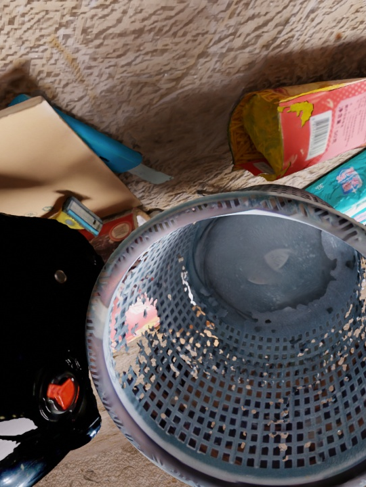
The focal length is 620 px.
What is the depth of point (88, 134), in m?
0.494
